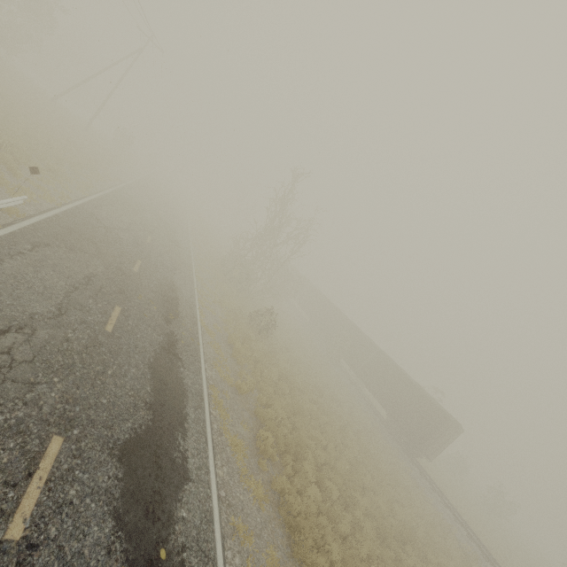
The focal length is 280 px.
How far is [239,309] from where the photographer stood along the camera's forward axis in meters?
20.5

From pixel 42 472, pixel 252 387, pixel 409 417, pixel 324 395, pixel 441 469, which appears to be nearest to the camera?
pixel 42 472

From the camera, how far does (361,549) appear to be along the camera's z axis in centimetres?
887

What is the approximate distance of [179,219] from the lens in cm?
3203

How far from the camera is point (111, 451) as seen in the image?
5.44 meters

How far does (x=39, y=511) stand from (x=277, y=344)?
18333 millimetres

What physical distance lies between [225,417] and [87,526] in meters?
5.25

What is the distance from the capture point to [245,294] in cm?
2606

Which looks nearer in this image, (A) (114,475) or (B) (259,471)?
(A) (114,475)

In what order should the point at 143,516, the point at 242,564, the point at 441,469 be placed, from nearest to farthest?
the point at 143,516, the point at 242,564, the point at 441,469

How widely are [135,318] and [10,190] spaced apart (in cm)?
682

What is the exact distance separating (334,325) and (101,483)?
109 feet

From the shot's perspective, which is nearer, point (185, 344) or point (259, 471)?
point (259, 471)

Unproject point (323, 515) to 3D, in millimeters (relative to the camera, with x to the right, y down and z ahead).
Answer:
(1320, 7585, 9281)

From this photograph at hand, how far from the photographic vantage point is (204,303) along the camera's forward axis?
1627cm

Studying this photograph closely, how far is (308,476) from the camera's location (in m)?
9.91

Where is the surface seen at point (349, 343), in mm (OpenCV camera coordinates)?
(7257, 6575, 31172)

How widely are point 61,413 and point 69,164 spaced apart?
18.5m

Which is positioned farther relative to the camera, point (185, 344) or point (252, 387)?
point (252, 387)

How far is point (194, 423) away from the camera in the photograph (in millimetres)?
7934

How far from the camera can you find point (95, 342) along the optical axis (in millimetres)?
7336
